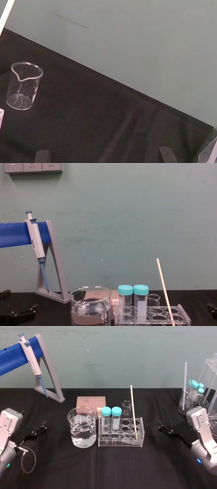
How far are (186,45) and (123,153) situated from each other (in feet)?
1.496

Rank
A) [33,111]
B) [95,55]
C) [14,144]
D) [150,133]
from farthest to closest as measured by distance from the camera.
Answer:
[95,55]
[150,133]
[33,111]
[14,144]

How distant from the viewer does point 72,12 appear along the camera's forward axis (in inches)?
29.97

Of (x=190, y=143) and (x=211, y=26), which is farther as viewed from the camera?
(x=211, y=26)

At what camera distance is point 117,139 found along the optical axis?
1.184ft

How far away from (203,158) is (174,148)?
0.046 metres

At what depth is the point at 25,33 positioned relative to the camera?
827mm

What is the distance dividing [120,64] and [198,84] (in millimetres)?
220

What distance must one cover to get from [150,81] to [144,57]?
0.073 m

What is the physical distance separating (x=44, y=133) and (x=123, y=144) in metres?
0.104

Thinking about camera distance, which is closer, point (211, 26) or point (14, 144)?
point (14, 144)

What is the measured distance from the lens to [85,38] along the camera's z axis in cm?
78.2

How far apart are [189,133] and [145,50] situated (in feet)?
1.168

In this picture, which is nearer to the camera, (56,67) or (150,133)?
(150,133)

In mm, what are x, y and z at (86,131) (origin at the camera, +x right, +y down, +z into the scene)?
(-28, 64, 352)

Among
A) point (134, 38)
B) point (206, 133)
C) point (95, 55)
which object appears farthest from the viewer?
point (95, 55)

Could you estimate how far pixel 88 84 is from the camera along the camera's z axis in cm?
45.0

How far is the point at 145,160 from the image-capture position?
1.139 feet

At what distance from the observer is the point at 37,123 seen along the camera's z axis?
331 millimetres

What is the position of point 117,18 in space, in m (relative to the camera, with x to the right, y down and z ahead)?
(0.023, -0.174, 0.735)

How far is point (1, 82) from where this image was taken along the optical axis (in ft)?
1.210

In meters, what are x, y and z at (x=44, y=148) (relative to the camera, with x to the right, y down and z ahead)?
(-0.072, 0.074, 0.302)

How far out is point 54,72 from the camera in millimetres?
444
